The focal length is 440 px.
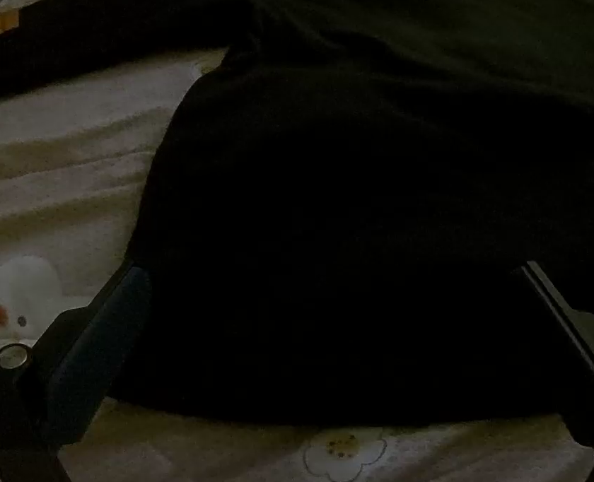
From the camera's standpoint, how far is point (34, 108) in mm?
257

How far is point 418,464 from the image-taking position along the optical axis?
150 mm

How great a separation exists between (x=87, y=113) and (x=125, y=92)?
3.1 centimetres

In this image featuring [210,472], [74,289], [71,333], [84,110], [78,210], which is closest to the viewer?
[71,333]

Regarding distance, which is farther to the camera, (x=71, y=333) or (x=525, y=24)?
(x=525, y=24)

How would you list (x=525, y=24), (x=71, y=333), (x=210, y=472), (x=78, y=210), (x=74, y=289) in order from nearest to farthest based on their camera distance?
1. (x=71, y=333)
2. (x=210, y=472)
3. (x=74, y=289)
4. (x=78, y=210)
5. (x=525, y=24)

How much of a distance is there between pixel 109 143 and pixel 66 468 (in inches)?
7.06

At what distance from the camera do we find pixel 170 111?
0.829 ft

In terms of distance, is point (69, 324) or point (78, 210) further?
point (78, 210)

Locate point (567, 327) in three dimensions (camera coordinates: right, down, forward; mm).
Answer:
(59, 22, 82)

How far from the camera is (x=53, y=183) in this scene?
0.217 m

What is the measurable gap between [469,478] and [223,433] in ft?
0.319

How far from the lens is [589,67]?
0.903 ft

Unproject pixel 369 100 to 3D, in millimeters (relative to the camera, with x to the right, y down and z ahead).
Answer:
(41, -80, 236)

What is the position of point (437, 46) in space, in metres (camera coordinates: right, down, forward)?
(0.103, -0.139, 0.282)

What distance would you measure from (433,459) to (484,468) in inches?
0.87

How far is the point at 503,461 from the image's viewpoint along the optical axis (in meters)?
0.148

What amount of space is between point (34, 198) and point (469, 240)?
0.228 m

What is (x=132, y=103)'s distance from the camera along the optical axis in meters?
0.259

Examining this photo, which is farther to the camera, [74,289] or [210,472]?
[74,289]

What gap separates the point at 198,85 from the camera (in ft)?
0.793

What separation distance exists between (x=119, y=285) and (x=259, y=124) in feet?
0.460

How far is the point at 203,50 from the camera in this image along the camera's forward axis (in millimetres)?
294
